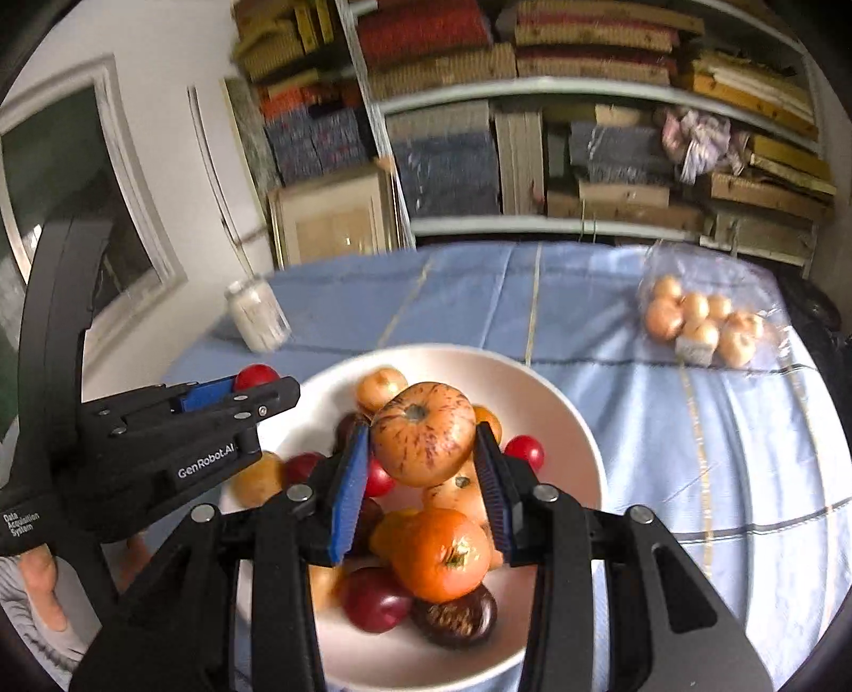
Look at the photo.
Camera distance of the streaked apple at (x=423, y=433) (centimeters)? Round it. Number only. 10
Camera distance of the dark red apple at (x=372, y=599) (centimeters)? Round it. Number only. 12
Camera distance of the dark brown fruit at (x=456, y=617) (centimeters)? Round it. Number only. 12
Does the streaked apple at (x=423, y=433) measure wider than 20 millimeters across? yes
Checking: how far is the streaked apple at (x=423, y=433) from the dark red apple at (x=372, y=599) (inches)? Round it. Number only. 4
